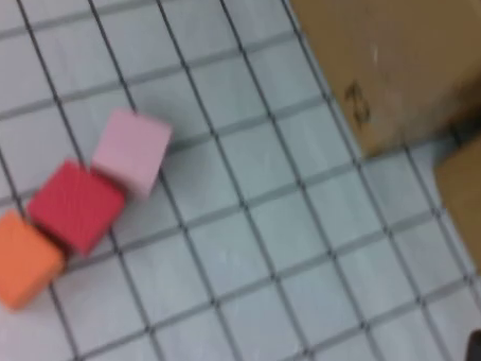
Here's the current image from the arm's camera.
the pink cube at (x=128, y=156) breadth: 3 cm.
depth reading for the pink cube at (x=128, y=156): 34 cm.
